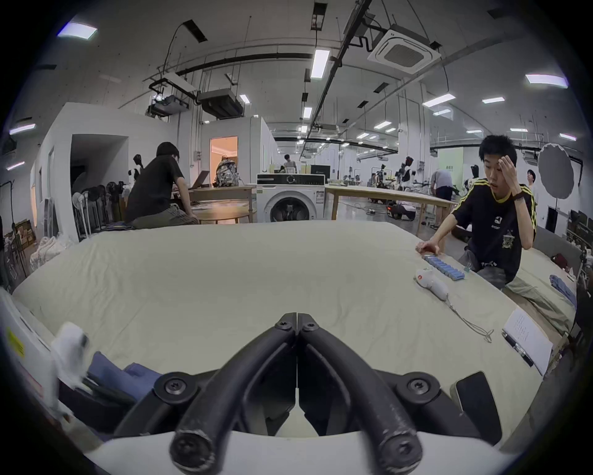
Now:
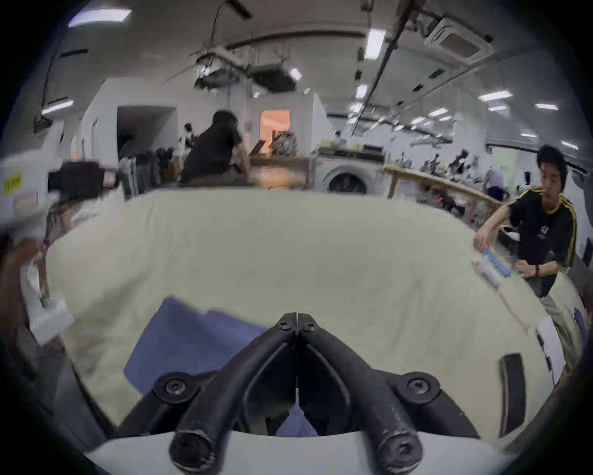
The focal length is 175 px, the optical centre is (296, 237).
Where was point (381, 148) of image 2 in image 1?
[329, 167]
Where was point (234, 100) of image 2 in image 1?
[184, 128]
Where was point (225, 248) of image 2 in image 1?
[152, 298]
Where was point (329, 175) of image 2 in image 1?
[270, 202]
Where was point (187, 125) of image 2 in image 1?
[137, 157]
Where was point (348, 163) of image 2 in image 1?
[288, 187]
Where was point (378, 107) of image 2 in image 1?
[324, 127]
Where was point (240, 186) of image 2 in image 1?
[181, 225]
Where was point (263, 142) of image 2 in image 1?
[206, 173]
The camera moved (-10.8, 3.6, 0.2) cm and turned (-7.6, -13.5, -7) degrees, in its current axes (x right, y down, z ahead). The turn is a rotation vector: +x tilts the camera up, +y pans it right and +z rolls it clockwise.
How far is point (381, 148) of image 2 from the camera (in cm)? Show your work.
Same point in image 1: (329, 167)
Lens distortion: too large to triangulate
Estimated depth ≈ 652.7 cm
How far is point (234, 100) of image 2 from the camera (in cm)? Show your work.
Same point in image 1: (184, 128)
Lens distortion: too large to triangulate
Estimated depth ≈ 472.4 cm
